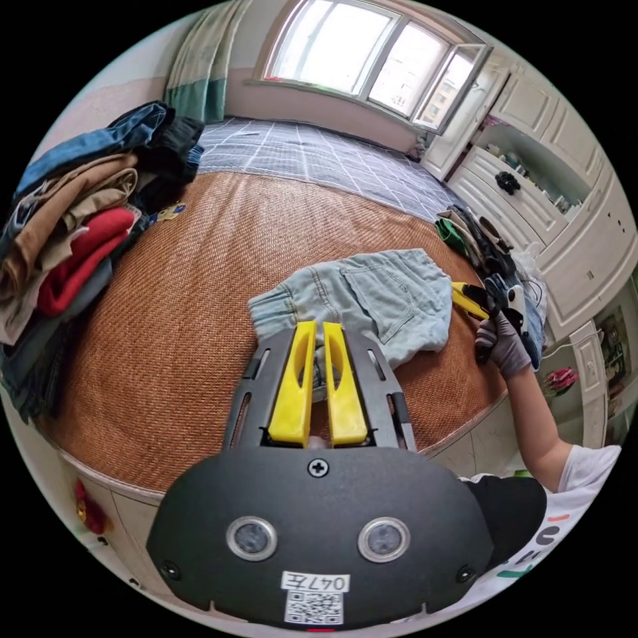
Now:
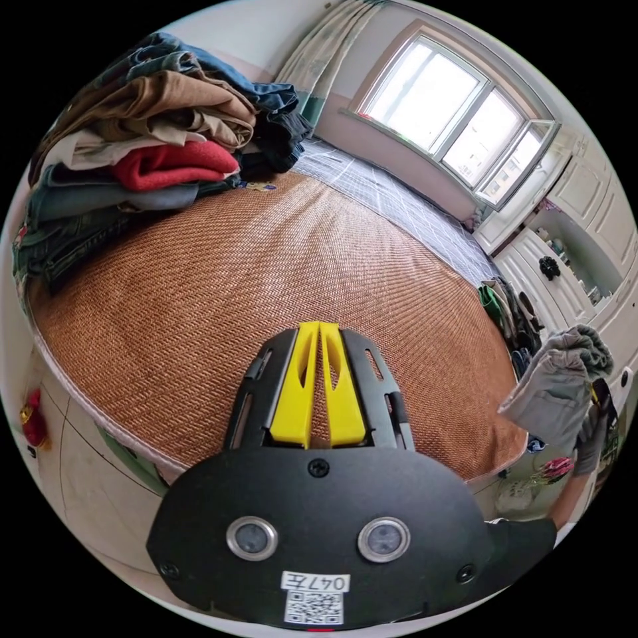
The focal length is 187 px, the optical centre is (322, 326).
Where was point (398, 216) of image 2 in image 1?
[330, 173]
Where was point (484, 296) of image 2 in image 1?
[443, 230]
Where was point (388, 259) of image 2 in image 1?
[321, 234]
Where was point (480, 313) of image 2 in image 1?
[440, 249]
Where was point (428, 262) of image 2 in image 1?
[372, 214]
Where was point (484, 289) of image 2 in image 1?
[440, 222]
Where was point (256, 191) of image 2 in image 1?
[166, 221]
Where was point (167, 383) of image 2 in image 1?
[163, 449]
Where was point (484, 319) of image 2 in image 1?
[446, 255]
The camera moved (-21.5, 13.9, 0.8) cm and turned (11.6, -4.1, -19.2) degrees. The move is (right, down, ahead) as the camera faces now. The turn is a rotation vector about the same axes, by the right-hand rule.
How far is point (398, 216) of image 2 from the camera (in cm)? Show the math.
Same point in image 1: (330, 173)
Lens distortion: too large to triangulate
Depth by eye ≈ 196.2 cm
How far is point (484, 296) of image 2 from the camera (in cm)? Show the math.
Same point in image 1: (443, 230)
Lens distortion: too large to triangulate
Depth by eye ≈ 177.9 cm
